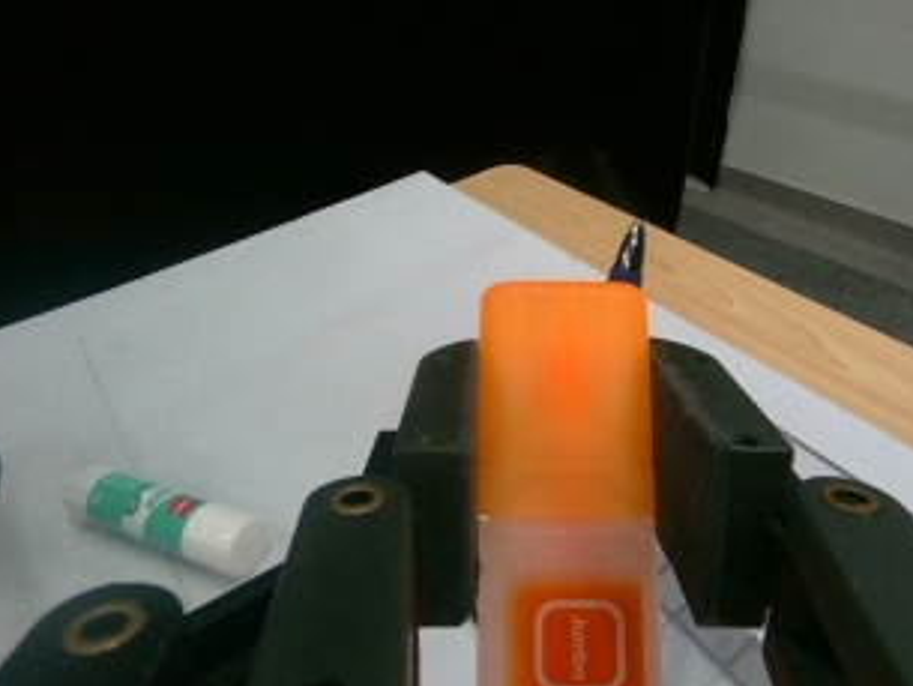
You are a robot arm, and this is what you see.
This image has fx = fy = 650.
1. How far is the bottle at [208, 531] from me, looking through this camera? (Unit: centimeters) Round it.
27 cm
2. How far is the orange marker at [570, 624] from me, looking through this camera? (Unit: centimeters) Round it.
7 cm
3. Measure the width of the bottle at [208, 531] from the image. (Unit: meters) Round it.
0.02 m
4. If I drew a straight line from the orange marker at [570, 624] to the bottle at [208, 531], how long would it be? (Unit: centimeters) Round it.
24 cm
